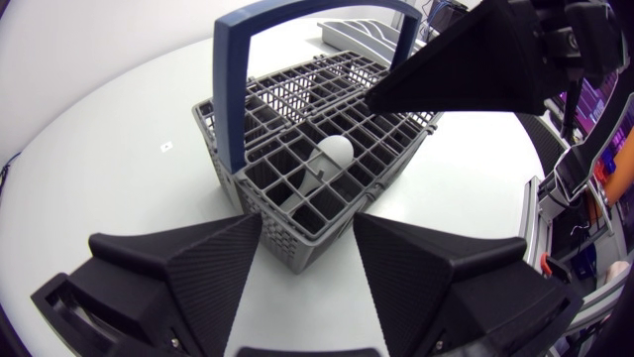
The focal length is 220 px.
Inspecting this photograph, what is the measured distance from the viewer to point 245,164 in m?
0.133

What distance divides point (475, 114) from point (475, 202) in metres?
0.311

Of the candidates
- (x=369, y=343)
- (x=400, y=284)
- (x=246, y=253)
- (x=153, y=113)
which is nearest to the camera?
(x=400, y=284)

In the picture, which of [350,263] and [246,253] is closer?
[246,253]

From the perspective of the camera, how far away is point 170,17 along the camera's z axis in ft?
1.387

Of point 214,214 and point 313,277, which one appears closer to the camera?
point 313,277

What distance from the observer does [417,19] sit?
17.2 cm

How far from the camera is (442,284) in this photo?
4.2 cm

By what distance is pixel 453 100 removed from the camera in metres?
0.080

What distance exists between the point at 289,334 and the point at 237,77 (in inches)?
8.42

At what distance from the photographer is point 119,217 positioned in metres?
0.206

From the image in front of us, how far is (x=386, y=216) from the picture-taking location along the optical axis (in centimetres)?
25.8

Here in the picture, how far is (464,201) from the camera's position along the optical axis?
0.930ft

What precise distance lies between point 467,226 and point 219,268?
0.330 m

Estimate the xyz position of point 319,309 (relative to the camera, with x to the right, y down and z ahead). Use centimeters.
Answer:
(1.1, 14.4, 18.4)

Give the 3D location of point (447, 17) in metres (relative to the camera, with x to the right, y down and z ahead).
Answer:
(0.814, -0.843, 0.921)

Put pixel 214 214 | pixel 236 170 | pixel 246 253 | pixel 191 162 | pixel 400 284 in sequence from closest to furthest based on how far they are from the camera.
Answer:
pixel 400 284 < pixel 246 253 < pixel 236 170 < pixel 214 214 < pixel 191 162

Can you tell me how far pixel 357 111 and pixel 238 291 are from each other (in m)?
0.171

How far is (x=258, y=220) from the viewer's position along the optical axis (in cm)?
9.9

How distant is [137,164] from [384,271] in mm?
335

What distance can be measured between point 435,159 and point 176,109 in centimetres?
45.0

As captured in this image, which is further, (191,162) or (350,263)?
(191,162)

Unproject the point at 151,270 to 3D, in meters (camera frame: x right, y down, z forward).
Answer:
(-0.036, 0.025, 0.037)
